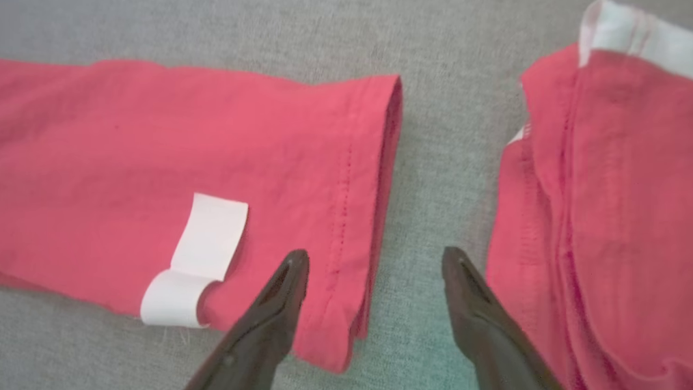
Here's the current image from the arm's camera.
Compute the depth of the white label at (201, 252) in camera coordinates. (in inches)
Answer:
5.6
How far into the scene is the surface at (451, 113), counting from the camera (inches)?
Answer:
6.4
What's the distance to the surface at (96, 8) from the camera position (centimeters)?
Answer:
22.5
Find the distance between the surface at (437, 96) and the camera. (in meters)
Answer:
0.166
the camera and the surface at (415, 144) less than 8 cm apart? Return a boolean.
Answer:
false
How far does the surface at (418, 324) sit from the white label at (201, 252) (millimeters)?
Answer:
95
